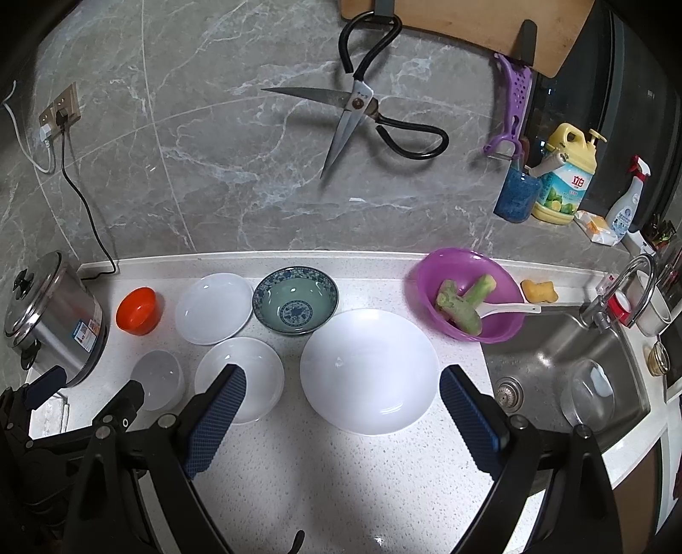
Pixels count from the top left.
- Range to the purple bowl seen at (506, 289)? Reply in plain English.
- About 435 millimetres.
- Calculate the distance from the large white plate seen at (369, 371) to the spot at (387, 262). Reply in plain English.
- I get 210 millimetres.
- What's the depth of the spot at (304, 241) in this frame? Reply in plain English.
- Depth: 466 millimetres.
- From the spot at (563, 301), how far is the purple bowl seen at (506, 289)? Reply in plain English.
- Just about 276 millimetres.
- Am I right that the spot at (251, 398) is closer to the camera than the spot at (487, 294), or not? Return a boolean.
- True
- From where the camera is, is the spot at (357, 137) the more distant one compared to the large white plate seen at (369, 371)? Return a boolean.
- False
- Estimate how far the spot at (357, 137) lies from the spot at (449, 162) in the physical scene. Reply in plain English.
- 148 millimetres or so.
- Who's closer to the camera, the spot at (449, 162) or the spot at (563, 301)? Reply in plain English.
- The spot at (449, 162) sits closer.
